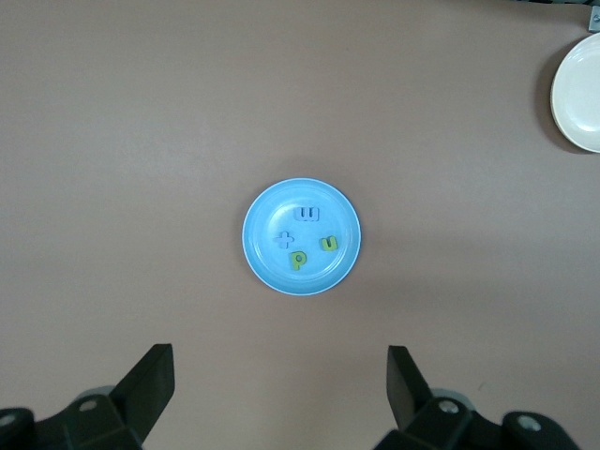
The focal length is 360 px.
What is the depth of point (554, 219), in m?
0.65
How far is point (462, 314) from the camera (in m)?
0.66
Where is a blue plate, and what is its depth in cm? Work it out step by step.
Pixel: (320, 273)
Edge pixels: (242, 237), (360, 237)
Size in the image = 360 − 242 = 118 px
True size ≈ 19.9 cm
Distance from the camera = focal length × true size / size in the image = 360 × 19.9 / 118 = 60.7 cm
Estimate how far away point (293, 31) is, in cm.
60.5
